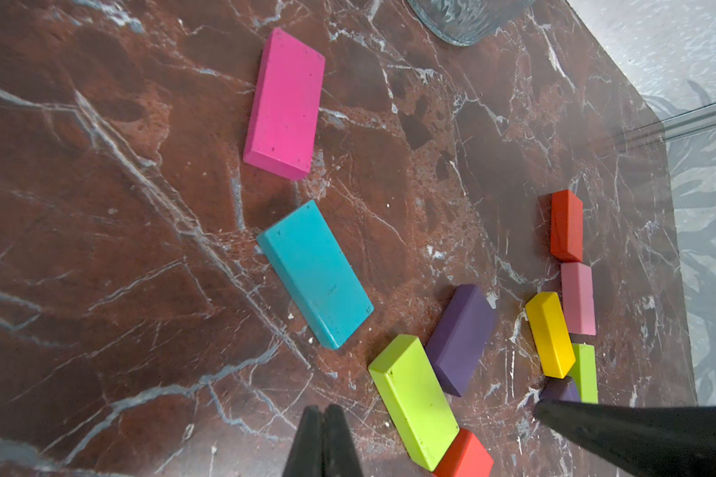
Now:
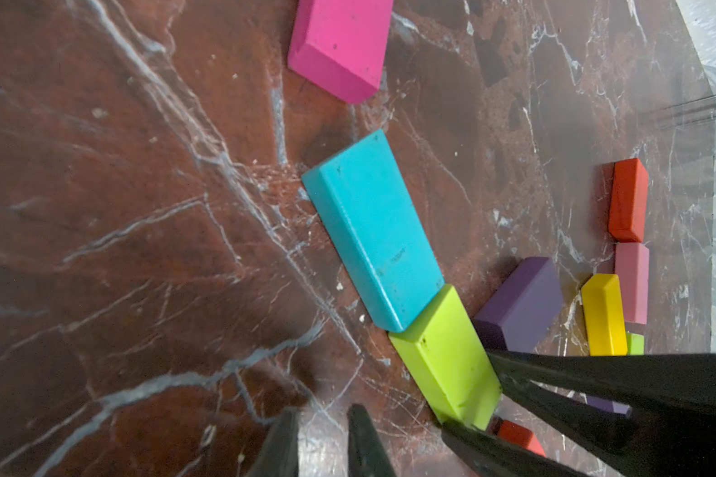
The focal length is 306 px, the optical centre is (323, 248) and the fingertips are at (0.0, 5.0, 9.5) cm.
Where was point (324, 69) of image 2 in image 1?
[268, 163]
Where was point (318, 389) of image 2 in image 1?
[275, 397]
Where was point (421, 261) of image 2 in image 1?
[351, 294]
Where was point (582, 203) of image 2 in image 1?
[520, 232]
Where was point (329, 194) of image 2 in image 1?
[274, 251]
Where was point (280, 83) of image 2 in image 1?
[238, 173]
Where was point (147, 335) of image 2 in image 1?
[144, 358]
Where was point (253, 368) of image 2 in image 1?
[222, 381]
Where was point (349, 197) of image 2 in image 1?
[289, 252]
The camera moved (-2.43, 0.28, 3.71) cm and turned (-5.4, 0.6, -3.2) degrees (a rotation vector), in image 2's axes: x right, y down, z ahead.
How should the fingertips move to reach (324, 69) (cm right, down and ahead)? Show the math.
Match in image 1: (268, 163)
Lens distortion: small
Corrected for the turn = (268, 163) rotated by (5.4, -0.6, 3.2) degrees = (269, 128)
Shift in y = 128 - 69 = 59 px
Pixels from centre = 128 - 248 = -120 px
Depth = (focal length * move down - pixels from centre * move ahead) / shift = (306 * 0.28 - (-120) * 3.71) / 59 = (85.68 - (-445.2)) / 59 = 530.88 / 59 = 9.0 cm
Right of the camera ≈ 0.0 cm
Down from the camera ≈ -5.0 cm
From the fingertips = (right, down, depth) - fingertips = (0.0, -5.0, 9.0) - (0.0, 5.0, 9.5) = (0.0, -10.0, -0.5) cm
Between the fingers? no
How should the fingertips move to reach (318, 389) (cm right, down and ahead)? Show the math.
Match in image 1: (275, 397)
Lens distortion: small
Corrected for the turn = (275, 397) rotated by (5.4, -0.6, 3.2) degrees = (267, 360)
Shift in x = 267 - 318 = -51 px
Pixels from centre = 267 - 323 = -56 px
Depth = (focal length * move right - pixels from centre * move ahead) / shift = (306 * (-2.43) - (-56) * 3.71) / (-51) = (-743.58 - (-207.76)) / (-51) = -535.82 / (-51) = 10.5 cm
Right of the camera ≈ -0.2 cm
Down from the camera ≈ 4.5 cm
From the fingertips = (right, down, depth) - fingertips = (-0.2, 4.5, 10.5) - (0.0, 5.0, 9.5) = (-0.2, -0.5, 1.0) cm
Between the fingers? maybe
